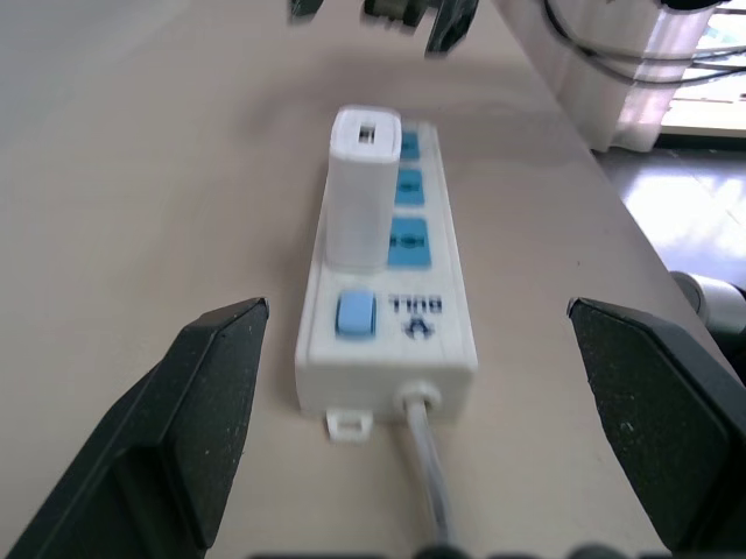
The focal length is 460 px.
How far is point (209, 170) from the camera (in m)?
0.269
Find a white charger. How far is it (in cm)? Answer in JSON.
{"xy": [360, 186], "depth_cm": 14.0}
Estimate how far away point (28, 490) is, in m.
0.138
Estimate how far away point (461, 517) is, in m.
0.138
